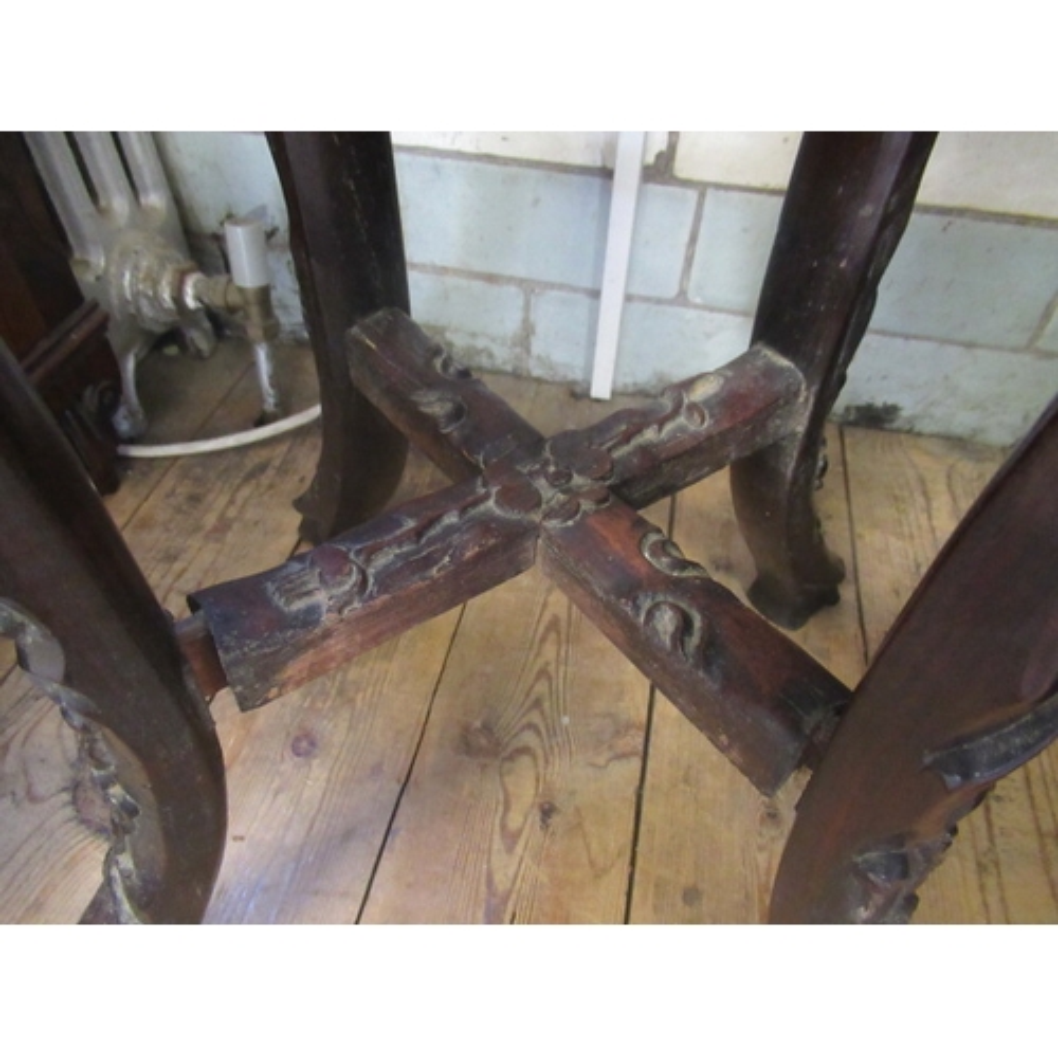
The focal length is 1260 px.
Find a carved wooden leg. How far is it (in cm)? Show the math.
Position in the image: (822, 341)
Edge pixels: (771, 616), (860, 134)
Size in the image = √((860 − 771)² + (616 − 134)²) = 490 px
Physical size ≈ 27.6 cm
Depth = focal length × physical size ÷ size in the image = 1260 × 27.6 ÷ 490 = 71.0 cm
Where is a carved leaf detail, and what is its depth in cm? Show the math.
Position in the image: (673, 627)
Edge pixels: (640, 599), (703, 652)
Size in the image = √((703 − 640)² + (652 − 599)²) = 82 px
Physical size ≈ 3.9 cm
Depth = focal length × physical size ÷ size in the image = 1260 × 3.9 ÷ 82 = 59.9 cm
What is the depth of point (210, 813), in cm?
60.2
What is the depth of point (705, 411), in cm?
70.7
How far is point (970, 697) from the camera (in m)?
0.48
